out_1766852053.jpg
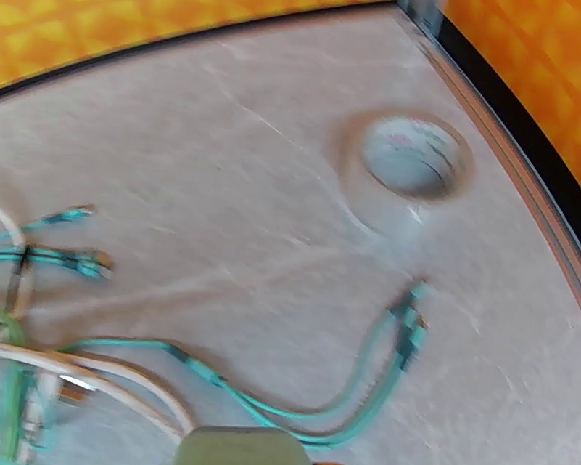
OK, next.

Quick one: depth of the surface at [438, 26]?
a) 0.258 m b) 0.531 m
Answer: b
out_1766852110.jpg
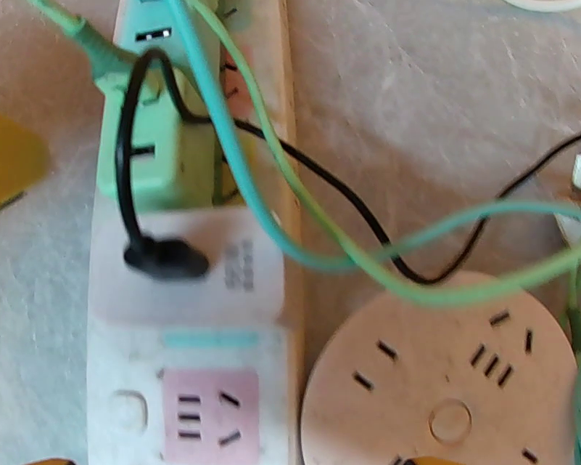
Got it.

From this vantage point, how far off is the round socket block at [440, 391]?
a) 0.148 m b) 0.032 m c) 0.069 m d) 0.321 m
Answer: a
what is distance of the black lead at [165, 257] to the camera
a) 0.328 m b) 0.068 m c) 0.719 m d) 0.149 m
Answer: d
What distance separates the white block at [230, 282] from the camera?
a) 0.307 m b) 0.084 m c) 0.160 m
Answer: c
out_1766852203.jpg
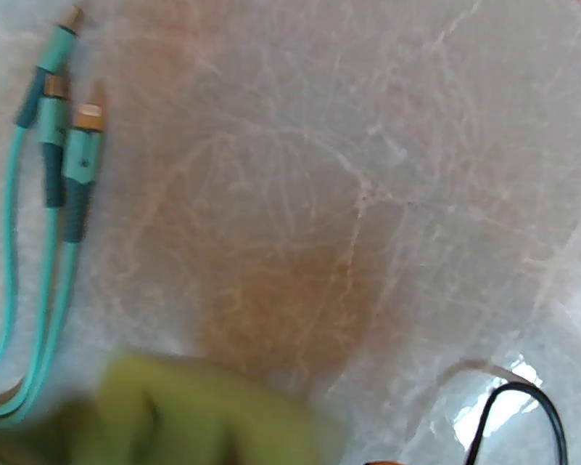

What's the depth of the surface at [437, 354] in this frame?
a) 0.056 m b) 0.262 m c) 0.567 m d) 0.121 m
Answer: d
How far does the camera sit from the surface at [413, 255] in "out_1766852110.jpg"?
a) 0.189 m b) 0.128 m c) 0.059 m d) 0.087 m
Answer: a
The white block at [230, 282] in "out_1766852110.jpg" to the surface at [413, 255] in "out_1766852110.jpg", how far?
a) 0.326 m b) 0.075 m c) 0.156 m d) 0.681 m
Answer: b
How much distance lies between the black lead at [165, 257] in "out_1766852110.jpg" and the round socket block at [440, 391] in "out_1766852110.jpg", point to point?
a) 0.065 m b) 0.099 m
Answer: b
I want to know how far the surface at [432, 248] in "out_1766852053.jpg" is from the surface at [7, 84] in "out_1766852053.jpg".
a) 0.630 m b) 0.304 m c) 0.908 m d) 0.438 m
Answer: d
